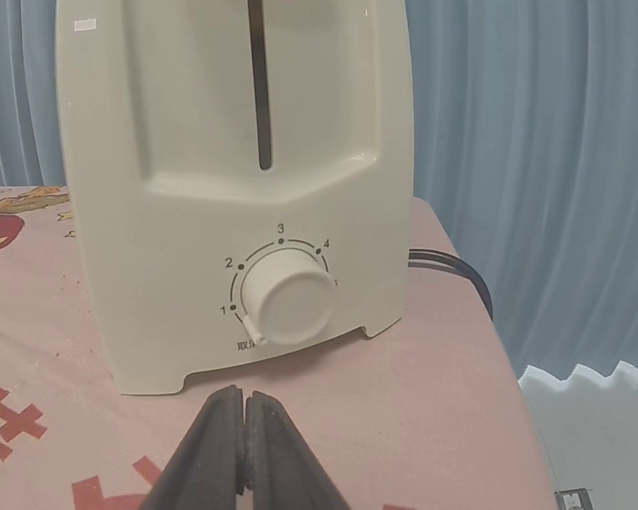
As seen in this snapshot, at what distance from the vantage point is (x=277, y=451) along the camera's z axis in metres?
0.070

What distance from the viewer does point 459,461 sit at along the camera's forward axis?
9.9 centimetres

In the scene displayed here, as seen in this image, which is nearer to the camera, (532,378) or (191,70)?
(191,70)

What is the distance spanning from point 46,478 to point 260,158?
125 millimetres

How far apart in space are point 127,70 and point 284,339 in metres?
0.092

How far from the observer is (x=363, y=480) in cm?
9.3

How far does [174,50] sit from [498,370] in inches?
6.43

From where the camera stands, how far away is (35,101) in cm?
75.9

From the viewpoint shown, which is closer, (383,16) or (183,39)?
(183,39)

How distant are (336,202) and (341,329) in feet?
0.172

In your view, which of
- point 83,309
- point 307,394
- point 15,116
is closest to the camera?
point 307,394

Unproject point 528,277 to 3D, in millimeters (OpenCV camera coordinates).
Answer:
(587, 71, 893)

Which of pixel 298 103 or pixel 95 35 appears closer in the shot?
pixel 95 35

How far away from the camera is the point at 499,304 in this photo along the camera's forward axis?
954 mm

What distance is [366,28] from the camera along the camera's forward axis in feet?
0.306

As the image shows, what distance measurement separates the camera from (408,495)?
8.9 cm

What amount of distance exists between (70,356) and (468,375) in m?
0.170

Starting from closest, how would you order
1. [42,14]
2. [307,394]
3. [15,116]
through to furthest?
[307,394], [42,14], [15,116]

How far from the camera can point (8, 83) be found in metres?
0.747

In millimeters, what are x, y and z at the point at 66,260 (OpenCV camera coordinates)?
(-178, 8, 196)

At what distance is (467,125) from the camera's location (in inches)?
29.51

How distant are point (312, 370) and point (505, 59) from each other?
33.25 inches

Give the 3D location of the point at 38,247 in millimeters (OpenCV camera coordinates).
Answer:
(-225, -2, 213)
